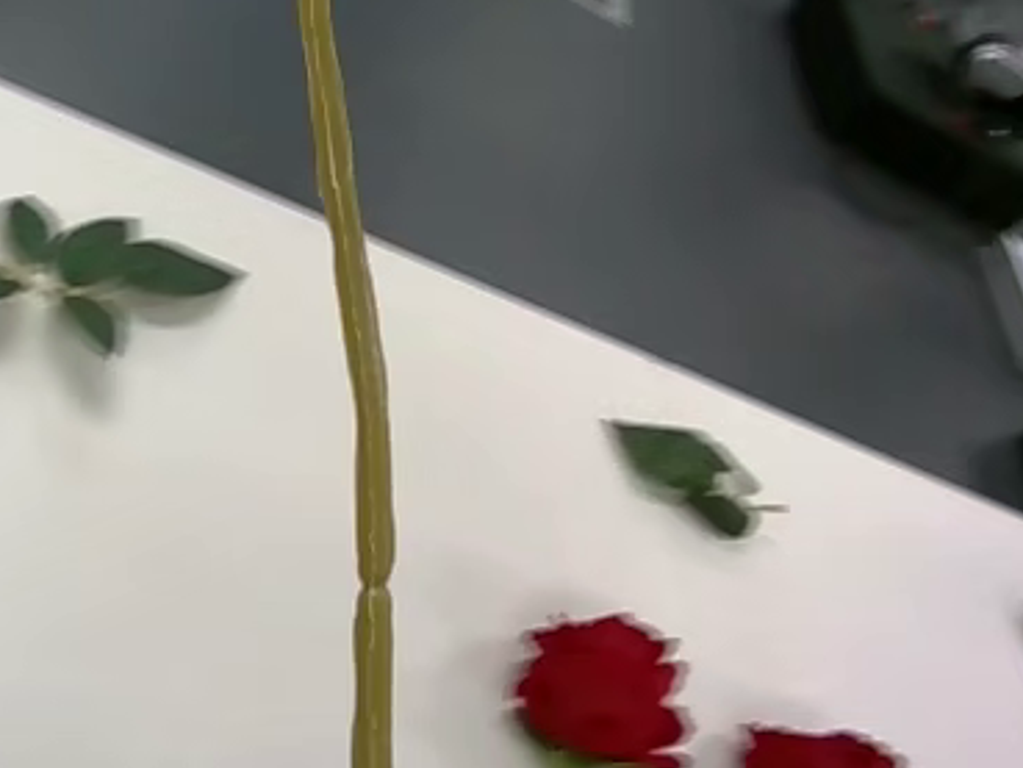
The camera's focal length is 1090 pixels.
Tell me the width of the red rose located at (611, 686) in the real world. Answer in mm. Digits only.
66

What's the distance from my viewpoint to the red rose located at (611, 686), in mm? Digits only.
490

